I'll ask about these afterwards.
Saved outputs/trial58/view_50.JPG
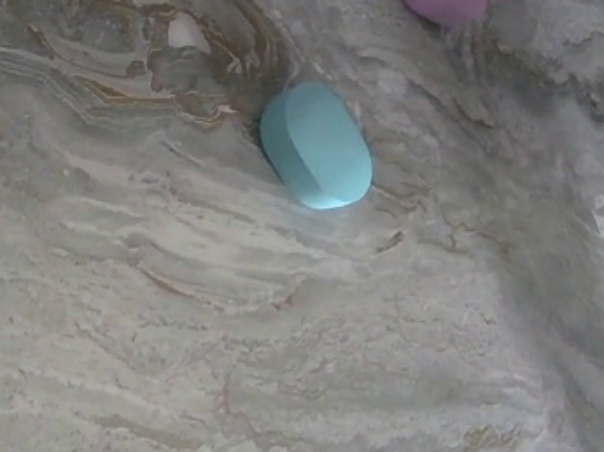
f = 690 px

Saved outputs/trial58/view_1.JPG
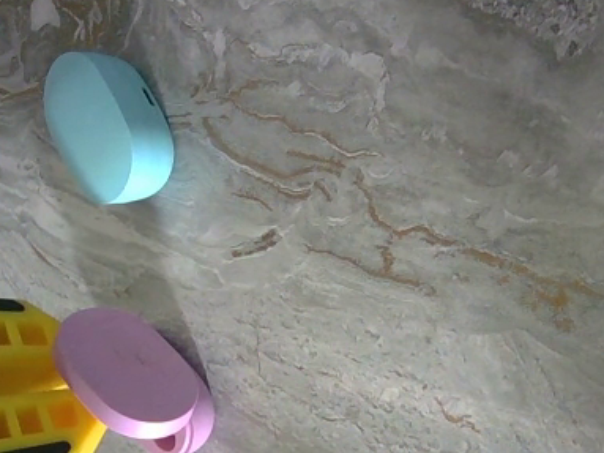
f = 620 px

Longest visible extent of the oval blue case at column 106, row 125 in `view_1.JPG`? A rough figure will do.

It comes to about 61 millimetres.

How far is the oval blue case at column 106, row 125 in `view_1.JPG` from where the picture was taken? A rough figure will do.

The camera is 218 millimetres from the oval blue case at column 106, row 125 in `view_1.JPG`.

